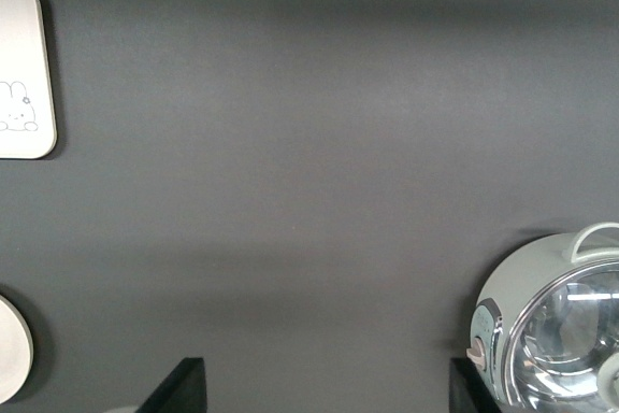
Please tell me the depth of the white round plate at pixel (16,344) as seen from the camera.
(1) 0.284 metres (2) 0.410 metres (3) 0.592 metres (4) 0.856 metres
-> 3
